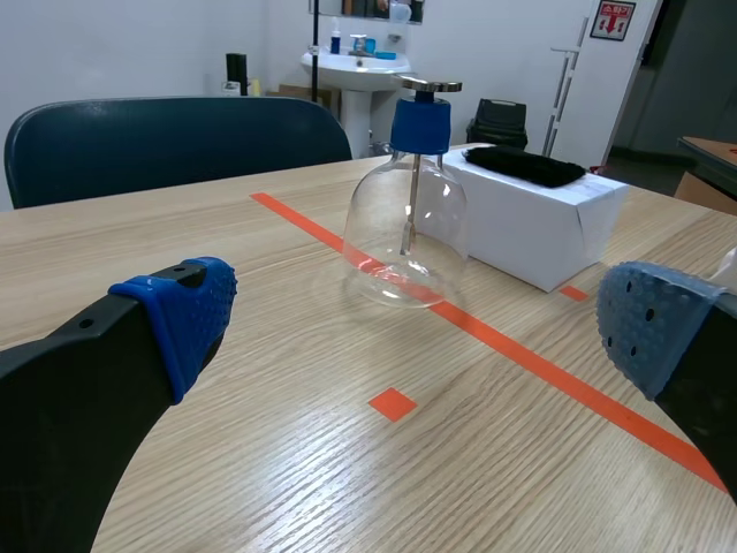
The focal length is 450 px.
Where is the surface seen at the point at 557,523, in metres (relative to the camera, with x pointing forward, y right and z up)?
(0.201, 0.083, -0.107)

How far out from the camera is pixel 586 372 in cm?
29.6

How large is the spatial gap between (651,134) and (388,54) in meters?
3.256

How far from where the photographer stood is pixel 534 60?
2.412 meters

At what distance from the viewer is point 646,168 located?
3.917 m

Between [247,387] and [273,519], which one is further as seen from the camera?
[247,387]

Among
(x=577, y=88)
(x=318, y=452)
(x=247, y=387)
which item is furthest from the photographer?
(x=577, y=88)

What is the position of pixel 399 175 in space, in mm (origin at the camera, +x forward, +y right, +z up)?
(300, 18, 72)

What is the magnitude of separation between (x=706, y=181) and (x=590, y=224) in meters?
0.887

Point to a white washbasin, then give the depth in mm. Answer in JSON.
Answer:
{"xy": [364, 69], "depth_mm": 2177}

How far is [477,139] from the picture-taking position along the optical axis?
90.91 inches

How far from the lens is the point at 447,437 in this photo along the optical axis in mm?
238

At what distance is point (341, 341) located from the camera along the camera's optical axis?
29.8 cm

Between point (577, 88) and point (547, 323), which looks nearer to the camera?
point (547, 323)

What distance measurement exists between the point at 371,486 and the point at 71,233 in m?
0.347

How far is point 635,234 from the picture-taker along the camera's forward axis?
53.5 cm

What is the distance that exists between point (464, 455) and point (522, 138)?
91.51 inches

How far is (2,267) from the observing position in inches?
13.09
